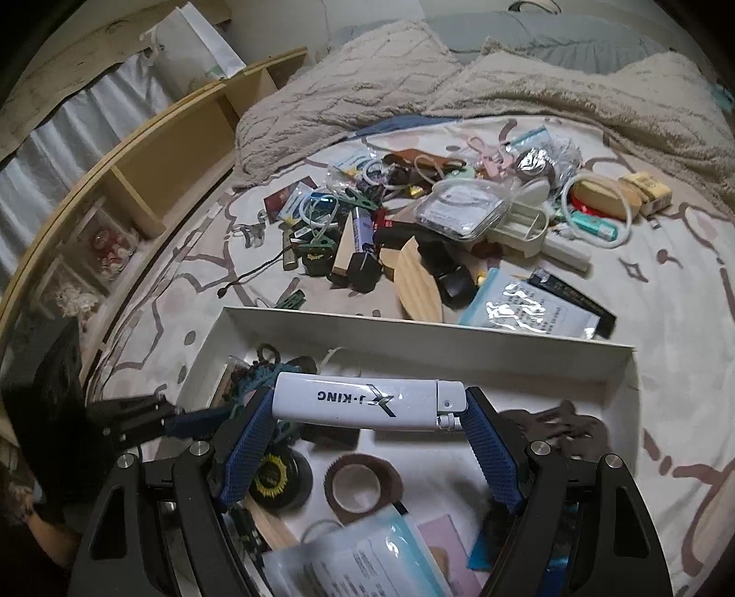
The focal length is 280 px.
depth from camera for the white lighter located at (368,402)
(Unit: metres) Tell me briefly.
0.105 meters from the camera.
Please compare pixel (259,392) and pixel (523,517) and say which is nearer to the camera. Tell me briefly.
I'd say pixel (523,517).
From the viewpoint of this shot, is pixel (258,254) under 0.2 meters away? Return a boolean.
false
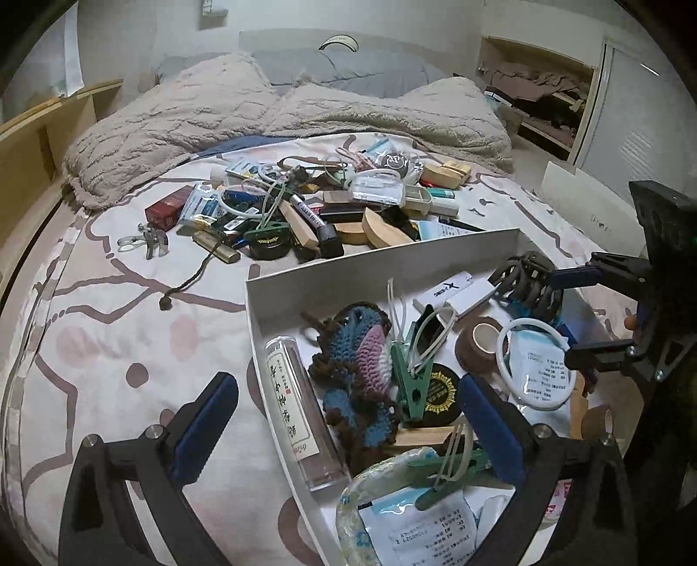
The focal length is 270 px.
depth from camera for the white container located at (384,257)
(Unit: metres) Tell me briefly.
0.219 meters from the camera.
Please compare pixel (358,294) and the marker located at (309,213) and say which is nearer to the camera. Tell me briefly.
I'd say pixel (358,294).
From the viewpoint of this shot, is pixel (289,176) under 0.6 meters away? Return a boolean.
true
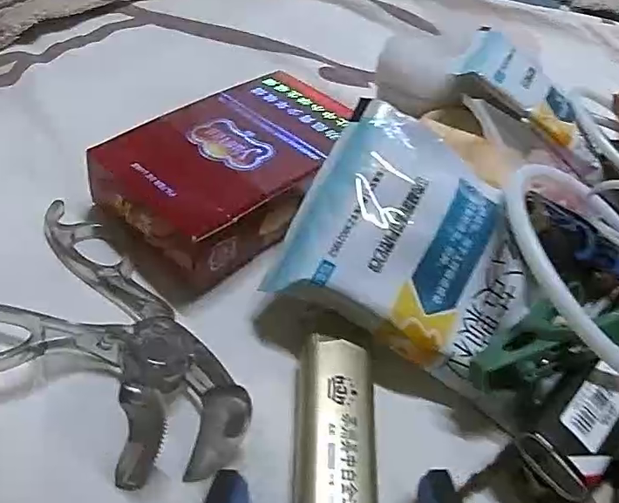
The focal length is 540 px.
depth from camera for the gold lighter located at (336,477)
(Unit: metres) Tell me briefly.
0.112 meters from the camera.
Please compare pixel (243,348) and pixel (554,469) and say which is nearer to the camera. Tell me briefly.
I'd say pixel (554,469).
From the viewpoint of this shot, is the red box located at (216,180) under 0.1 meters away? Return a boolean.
false
